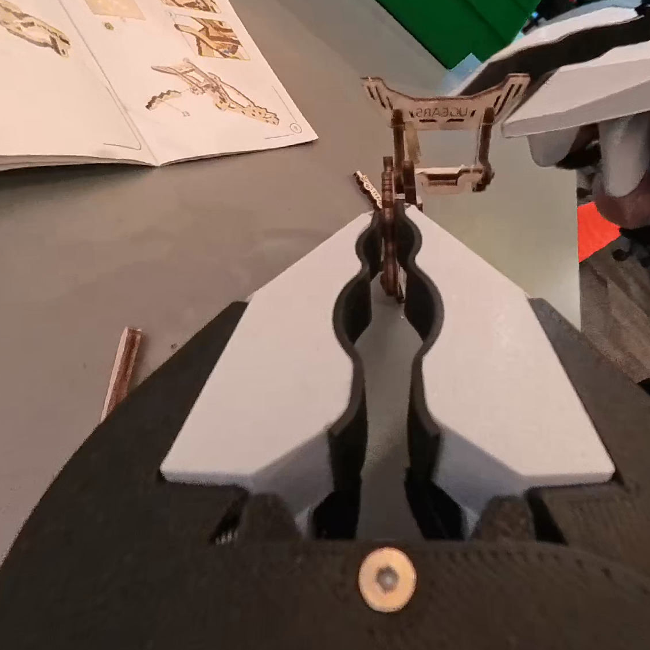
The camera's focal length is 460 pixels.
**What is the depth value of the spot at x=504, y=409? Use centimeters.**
7.1

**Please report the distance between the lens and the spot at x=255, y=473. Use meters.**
0.069

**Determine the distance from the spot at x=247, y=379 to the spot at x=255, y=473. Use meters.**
0.018

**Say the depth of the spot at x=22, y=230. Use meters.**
0.151

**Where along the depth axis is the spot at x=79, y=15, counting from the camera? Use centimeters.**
18.2

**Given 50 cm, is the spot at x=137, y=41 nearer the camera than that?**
yes

